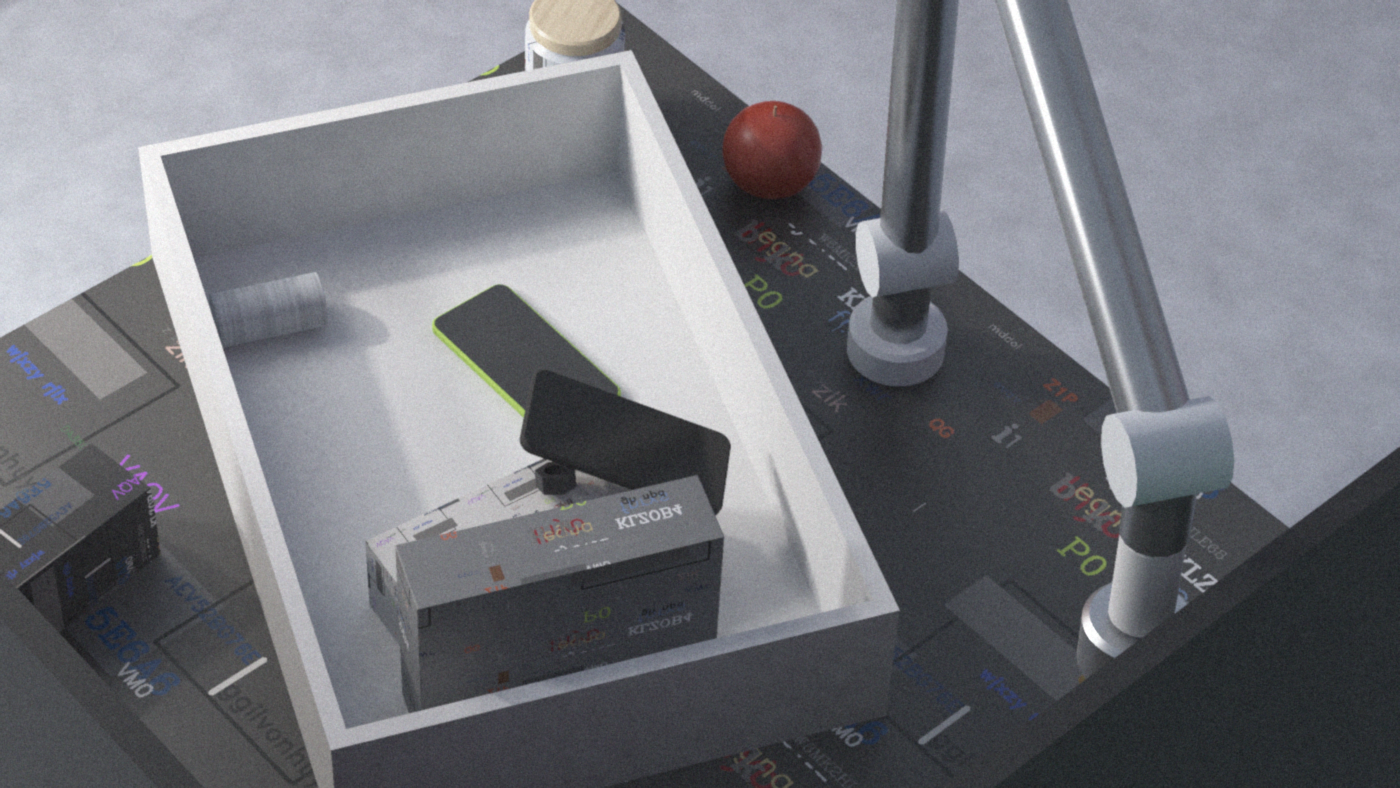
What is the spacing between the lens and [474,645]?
7.170 ft

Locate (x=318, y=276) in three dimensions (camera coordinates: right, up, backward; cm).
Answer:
(-29.7, 9.1, -251.5)

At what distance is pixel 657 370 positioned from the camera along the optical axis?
8.259ft

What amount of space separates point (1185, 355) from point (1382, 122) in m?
0.46

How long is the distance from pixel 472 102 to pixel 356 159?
103 mm

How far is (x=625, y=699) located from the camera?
2.19 m

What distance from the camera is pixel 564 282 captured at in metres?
2.58

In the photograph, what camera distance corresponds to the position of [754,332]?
2387 mm

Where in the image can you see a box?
[78, 535]

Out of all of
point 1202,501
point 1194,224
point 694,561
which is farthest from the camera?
point 1194,224

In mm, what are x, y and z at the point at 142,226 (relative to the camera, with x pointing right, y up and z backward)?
(-605, 182, -3509)

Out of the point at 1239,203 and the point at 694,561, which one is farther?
the point at 1239,203

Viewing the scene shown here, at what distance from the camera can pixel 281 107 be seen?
364.5 centimetres

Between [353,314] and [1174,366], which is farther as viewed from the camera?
[353,314]

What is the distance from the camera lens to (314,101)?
3653 millimetres

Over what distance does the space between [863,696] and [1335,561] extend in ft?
1.25

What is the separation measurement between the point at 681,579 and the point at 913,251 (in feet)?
1.20

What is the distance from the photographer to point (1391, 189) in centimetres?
361.9
